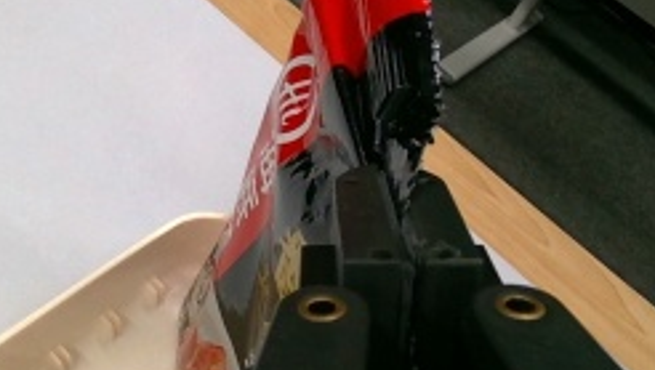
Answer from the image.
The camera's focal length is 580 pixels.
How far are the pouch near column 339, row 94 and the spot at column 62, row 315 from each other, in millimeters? 176
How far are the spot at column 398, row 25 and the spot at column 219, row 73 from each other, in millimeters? 309
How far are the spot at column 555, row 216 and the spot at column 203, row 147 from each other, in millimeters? 1184
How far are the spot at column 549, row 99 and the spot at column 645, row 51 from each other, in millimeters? 567
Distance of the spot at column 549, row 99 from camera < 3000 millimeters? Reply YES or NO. YES
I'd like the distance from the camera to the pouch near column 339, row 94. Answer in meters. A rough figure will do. 0.12
